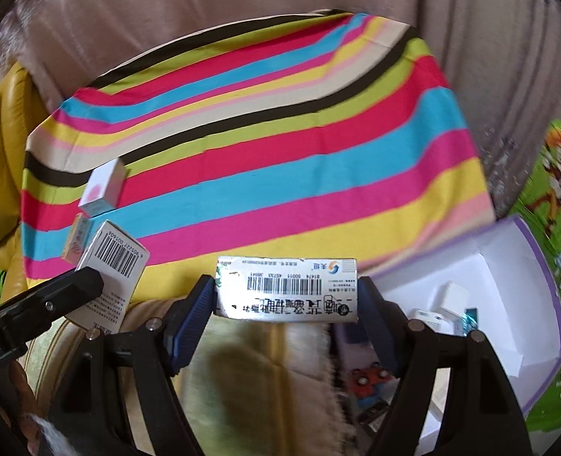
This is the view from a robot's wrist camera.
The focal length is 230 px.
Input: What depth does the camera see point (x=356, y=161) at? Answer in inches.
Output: about 10.6 inches
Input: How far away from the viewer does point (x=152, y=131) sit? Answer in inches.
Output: about 15.8 inches
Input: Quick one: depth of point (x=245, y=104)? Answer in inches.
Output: about 15.5 inches
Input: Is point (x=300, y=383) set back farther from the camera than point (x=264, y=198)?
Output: no
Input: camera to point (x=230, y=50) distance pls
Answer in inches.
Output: about 18.3 inches
